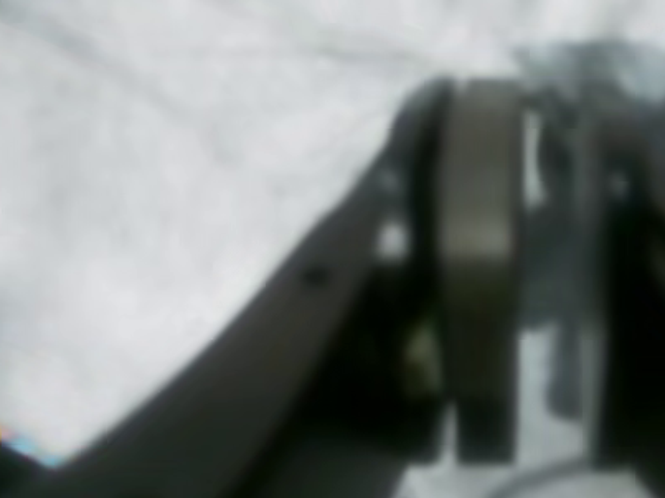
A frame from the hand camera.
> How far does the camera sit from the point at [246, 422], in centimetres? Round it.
7 cm
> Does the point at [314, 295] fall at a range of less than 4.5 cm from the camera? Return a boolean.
false
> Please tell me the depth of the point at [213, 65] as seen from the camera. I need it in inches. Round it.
7 in
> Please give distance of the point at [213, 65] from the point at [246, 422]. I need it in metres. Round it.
0.11 m
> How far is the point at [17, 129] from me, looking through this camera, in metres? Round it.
0.19 m
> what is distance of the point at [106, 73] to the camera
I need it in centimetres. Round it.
18 cm
